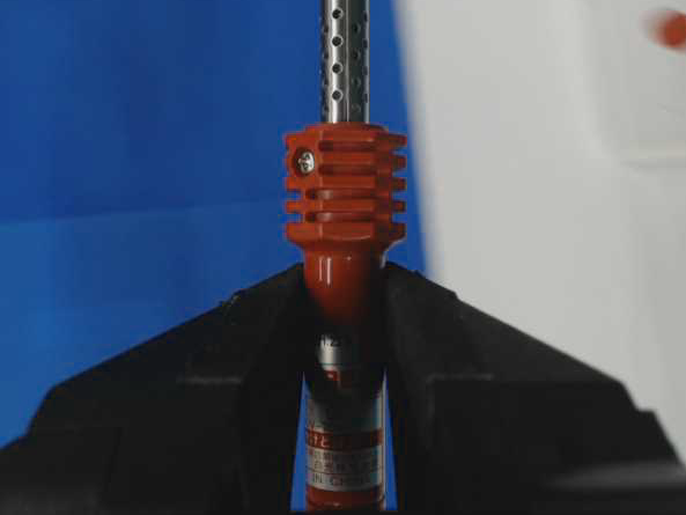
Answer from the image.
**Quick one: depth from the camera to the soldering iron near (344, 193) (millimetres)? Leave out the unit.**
143

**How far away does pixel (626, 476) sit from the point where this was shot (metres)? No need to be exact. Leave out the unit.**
0.07

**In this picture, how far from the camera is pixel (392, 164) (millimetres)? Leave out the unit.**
149

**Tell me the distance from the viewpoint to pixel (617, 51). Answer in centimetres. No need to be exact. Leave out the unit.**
32

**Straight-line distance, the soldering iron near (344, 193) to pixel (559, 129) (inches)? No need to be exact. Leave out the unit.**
8

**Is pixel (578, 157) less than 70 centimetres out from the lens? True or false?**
True.

